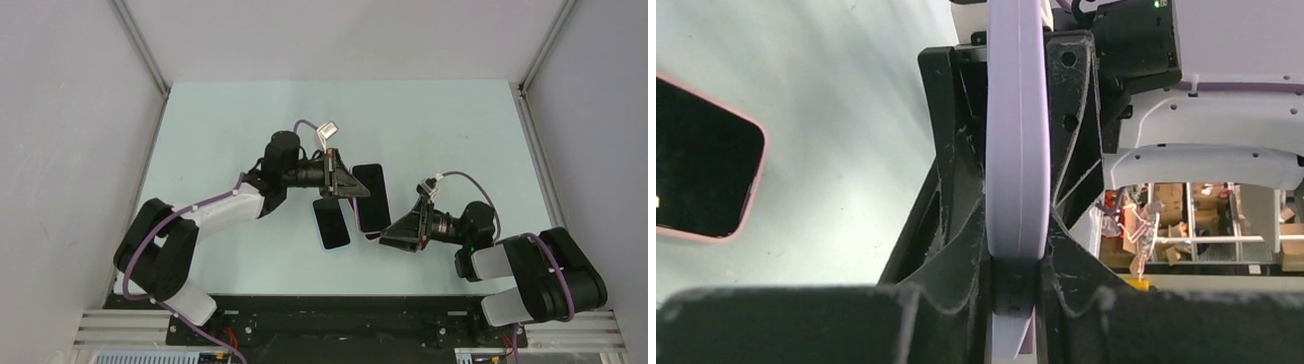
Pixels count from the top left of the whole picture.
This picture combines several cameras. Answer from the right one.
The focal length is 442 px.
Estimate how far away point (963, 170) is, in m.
0.261
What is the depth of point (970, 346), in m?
0.067
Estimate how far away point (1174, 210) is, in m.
4.385
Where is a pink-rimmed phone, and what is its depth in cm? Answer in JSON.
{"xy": [701, 163], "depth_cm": 23.4}
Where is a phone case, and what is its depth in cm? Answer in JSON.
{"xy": [1017, 106], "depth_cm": 9.1}
